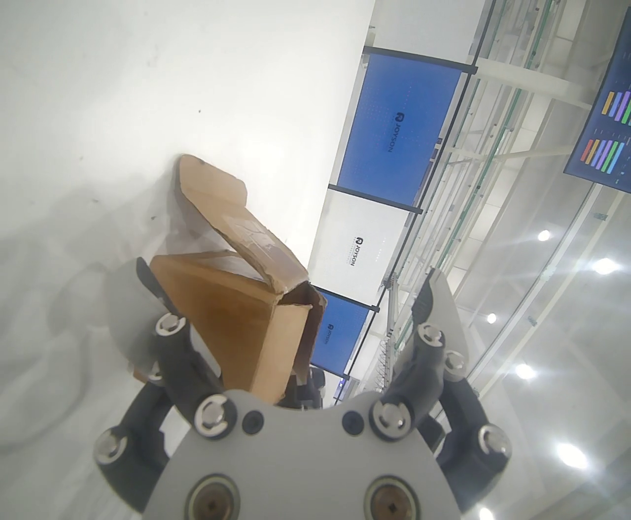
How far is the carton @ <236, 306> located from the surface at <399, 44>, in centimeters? 338 centimetres
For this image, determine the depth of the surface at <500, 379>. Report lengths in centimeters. 425 centimetres
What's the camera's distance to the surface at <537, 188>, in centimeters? 338 centimetres
